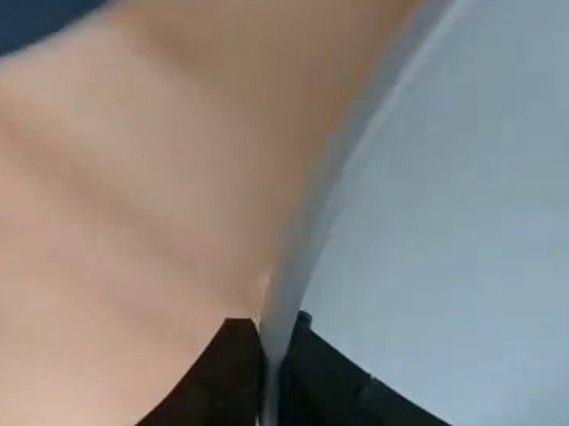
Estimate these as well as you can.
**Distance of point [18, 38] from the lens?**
Roughly 13.1 centimeters

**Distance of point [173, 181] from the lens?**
Roughly 15.9 centimeters

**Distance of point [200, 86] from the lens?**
Roughly 14.5 centimeters

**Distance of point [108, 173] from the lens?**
Roughly 15.6 centimeters

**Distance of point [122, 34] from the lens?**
Roughly 13.6 centimeters

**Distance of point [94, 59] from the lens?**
Roughly 13.9 centimeters

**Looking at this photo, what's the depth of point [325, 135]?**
Roughly 15.5 centimeters

